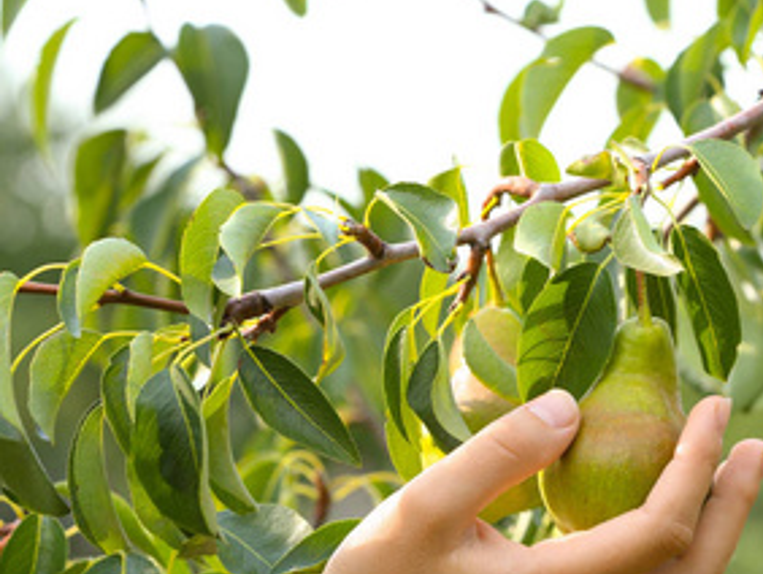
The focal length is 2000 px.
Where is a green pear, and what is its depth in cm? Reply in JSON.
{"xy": [620, 431], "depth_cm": 76.4}
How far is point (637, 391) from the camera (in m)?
0.78
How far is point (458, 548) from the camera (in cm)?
73.2
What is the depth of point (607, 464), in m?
0.76
